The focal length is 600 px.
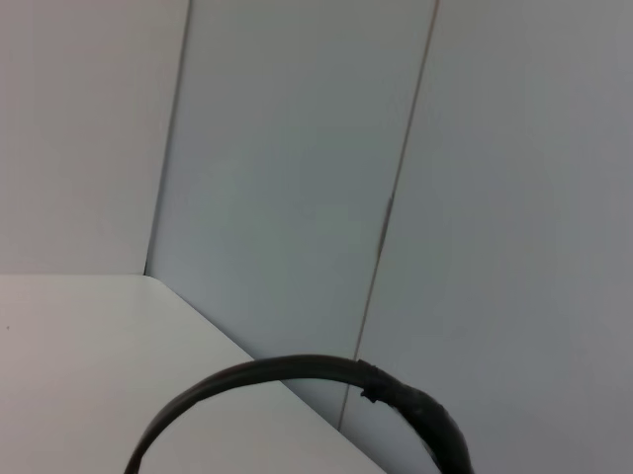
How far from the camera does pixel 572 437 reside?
0.372 metres

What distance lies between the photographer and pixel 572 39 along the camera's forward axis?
14.75 inches

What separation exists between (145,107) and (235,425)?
415 mm

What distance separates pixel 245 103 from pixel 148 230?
242mm

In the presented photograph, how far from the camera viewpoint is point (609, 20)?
0.357 m

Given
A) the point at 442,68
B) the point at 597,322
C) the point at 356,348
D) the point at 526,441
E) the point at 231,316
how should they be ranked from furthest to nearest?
the point at 231,316 → the point at 356,348 → the point at 442,68 → the point at 526,441 → the point at 597,322

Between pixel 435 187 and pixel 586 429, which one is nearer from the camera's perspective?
pixel 586 429

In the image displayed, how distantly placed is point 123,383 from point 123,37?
394 mm

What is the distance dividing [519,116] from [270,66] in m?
0.287

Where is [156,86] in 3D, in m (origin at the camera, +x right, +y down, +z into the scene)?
(-0.199, -0.183, 0.722)

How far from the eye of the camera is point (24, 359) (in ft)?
1.664

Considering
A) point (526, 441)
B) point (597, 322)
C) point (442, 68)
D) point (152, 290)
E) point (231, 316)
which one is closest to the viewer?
point (597, 322)

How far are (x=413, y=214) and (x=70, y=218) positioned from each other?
0.438 meters

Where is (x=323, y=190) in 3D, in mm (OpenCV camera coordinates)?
(1, -44, 545)

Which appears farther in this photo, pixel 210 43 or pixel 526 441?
pixel 210 43

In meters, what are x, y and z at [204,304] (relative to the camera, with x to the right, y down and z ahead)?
(-0.137, 0.077, 0.693)

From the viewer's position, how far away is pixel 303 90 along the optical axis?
56.6 cm

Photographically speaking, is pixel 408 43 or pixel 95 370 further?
pixel 95 370

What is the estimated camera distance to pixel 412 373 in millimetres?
467

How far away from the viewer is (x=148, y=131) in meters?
0.734

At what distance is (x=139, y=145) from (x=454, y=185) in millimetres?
440

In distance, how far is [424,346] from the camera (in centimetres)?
45.8

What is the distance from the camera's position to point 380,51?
493 millimetres
